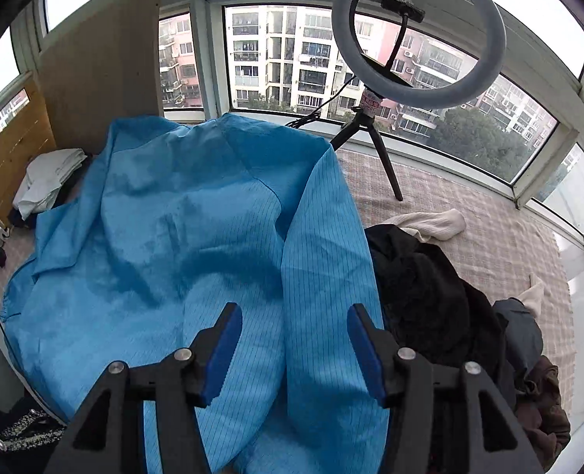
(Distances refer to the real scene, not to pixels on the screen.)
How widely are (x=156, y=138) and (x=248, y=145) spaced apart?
19.6 centimetres

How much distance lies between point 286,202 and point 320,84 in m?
0.310

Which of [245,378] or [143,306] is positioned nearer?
[245,378]

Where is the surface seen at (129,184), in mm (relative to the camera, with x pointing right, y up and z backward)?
(-302, 99, -365)

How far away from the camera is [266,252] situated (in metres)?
0.283

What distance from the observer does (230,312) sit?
0.104 m

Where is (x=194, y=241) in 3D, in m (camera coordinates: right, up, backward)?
(-0.139, -0.005, -0.324)

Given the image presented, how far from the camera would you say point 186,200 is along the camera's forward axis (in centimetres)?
36.2

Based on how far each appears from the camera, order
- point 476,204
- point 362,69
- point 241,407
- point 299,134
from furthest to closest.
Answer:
point 476,204
point 299,134
point 362,69
point 241,407

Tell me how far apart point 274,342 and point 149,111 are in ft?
1.536

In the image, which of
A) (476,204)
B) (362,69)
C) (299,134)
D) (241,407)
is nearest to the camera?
(241,407)

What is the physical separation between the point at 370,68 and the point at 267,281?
31.4 centimetres

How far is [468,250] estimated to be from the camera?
0.377m

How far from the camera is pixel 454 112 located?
39.5 centimetres

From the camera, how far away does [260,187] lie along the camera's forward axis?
0.328m

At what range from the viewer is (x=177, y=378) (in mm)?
60

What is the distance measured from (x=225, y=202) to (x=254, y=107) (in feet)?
1.032

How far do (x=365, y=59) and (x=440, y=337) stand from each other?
0.350m

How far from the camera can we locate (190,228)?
0.335m

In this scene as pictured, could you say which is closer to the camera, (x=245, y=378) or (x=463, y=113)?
(x=245, y=378)

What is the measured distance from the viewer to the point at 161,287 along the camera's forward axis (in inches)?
11.73

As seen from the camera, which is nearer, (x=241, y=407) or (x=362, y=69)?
(x=241, y=407)

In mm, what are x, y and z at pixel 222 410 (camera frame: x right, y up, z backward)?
(-68, -168, -182)
